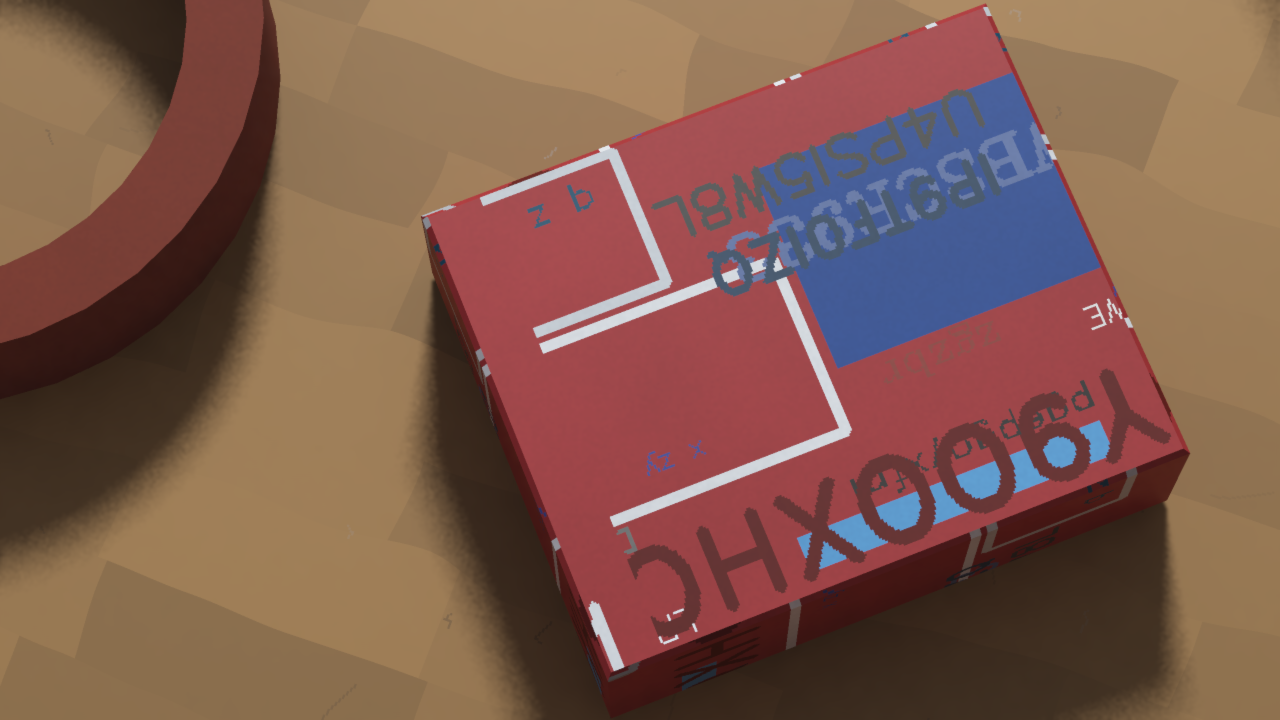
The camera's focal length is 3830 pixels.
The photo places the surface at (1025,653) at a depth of 53.9 cm.
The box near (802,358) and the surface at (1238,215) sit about 7.6 cm from each other.
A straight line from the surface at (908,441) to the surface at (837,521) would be 1.5 cm long.
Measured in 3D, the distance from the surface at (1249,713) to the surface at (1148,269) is 6.6 cm.
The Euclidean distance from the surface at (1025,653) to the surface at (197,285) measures 13.0 cm.
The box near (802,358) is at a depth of 52.3 cm.
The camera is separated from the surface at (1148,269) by 55.5 cm.
